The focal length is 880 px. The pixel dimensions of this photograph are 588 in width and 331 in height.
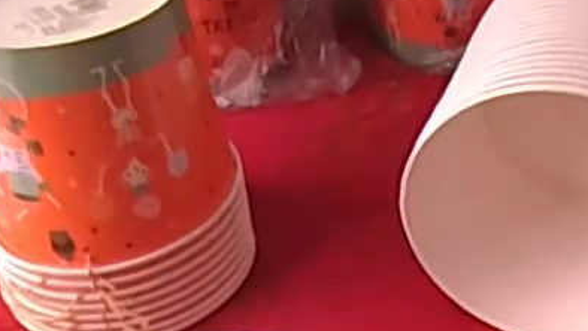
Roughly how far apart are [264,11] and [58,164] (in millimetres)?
303

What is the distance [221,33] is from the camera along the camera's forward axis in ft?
2.375

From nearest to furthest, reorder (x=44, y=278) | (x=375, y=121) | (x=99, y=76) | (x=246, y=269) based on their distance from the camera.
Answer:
(x=99, y=76)
(x=44, y=278)
(x=246, y=269)
(x=375, y=121)

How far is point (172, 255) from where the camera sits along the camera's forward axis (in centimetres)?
51.8

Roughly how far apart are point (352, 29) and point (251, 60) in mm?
124

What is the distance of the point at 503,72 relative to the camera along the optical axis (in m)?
0.453

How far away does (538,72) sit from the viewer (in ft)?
1.442

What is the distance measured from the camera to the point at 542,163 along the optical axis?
1.886 ft

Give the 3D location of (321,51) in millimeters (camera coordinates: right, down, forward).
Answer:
(24, -99, 759)

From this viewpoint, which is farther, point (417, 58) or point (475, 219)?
point (417, 58)

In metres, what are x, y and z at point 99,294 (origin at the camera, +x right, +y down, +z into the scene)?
(-0.112, 0.074, 0.512)

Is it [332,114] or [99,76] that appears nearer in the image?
[99,76]

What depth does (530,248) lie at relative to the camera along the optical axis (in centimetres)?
56.5

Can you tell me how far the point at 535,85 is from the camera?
0.439 meters

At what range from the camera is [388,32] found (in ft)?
2.653

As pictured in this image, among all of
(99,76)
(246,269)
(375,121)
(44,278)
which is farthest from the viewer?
(375,121)

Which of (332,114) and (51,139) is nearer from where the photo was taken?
(51,139)

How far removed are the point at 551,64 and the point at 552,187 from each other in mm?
150

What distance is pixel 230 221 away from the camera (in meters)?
0.546

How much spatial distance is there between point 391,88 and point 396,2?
0.077 metres

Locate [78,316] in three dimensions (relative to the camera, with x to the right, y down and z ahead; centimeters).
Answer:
(-12.7, 8.9, 52.5)

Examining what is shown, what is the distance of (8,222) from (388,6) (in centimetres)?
41.4

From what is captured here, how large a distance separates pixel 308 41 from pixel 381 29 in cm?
9.7
